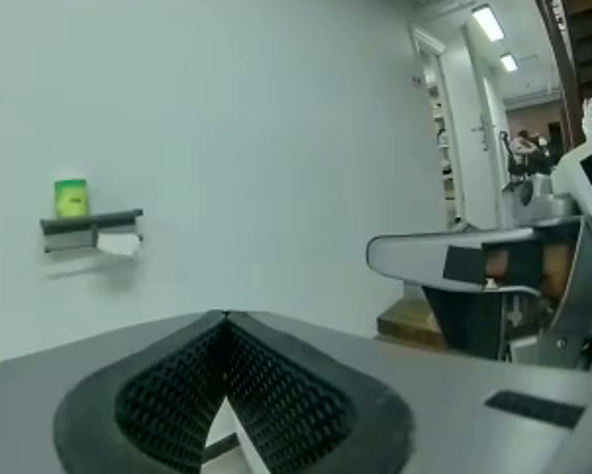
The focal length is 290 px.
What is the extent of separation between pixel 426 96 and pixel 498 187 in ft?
3.68

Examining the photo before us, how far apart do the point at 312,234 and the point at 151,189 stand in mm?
802

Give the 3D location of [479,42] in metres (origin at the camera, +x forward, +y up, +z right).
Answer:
(2.877, 2.121, 2.303)

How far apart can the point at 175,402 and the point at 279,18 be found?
5.330ft

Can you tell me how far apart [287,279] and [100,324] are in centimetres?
78.5

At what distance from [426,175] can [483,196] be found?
1.27 meters

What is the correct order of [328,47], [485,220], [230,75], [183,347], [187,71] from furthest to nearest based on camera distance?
[485,220], [328,47], [230,75], [187,71], [183,347]

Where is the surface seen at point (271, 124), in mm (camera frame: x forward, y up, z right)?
(1231, 491, -96)

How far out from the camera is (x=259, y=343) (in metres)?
0.10

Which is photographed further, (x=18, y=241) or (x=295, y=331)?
(x=18, y=241)

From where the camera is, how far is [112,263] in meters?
0.82

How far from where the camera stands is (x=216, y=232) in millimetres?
1080

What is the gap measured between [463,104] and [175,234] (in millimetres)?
3551

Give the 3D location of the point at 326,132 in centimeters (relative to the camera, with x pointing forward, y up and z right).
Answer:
(149.7, 53.9, 17.3)

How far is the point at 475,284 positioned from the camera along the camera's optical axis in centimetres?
17.0

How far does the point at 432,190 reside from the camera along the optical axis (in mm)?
2524

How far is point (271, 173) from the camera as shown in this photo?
1.25 meters

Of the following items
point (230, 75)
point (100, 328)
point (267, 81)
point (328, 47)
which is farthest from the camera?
point (328, 47)

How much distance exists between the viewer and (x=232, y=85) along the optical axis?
3.521 ft

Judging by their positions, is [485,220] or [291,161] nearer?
[291,161]

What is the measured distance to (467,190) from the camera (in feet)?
10.93

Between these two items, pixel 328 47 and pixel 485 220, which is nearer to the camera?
pixel 328 47

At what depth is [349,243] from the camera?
5.498 ft
